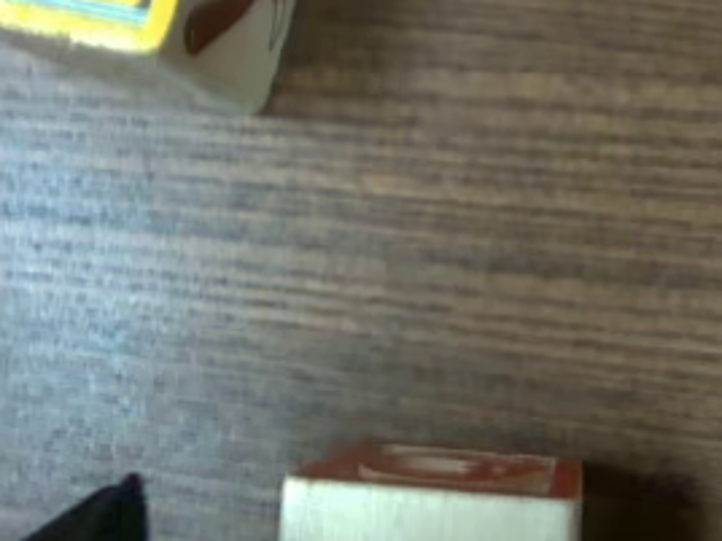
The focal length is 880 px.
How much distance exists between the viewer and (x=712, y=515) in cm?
10.8

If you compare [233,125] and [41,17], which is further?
[233,125]

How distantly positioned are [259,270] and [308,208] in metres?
0.011

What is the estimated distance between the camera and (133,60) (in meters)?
0.102

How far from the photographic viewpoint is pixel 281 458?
0.123 m

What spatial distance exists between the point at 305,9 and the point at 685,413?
0.077 m

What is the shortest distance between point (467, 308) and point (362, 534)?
0.038 metres

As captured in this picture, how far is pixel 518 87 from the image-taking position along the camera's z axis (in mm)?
118

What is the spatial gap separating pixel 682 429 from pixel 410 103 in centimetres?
5.7

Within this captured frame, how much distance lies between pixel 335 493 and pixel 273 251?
0.044 metres

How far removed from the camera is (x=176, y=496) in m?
0.126

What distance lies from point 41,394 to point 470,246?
0.215ft

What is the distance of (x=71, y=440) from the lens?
0.430 feet

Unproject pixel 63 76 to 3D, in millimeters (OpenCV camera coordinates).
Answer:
(-45, -30, 135)

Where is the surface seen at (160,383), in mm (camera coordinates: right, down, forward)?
(-28, 16, 128)

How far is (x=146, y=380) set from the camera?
5.07 inches

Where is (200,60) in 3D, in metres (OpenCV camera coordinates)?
(-0.019, -0.025, 0.105)

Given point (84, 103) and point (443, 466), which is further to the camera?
point (84, 103)

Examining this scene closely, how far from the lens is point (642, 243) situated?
0.368 ft

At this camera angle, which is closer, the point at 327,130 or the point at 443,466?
the point at 443,466

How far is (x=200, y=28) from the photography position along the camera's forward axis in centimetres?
10.2
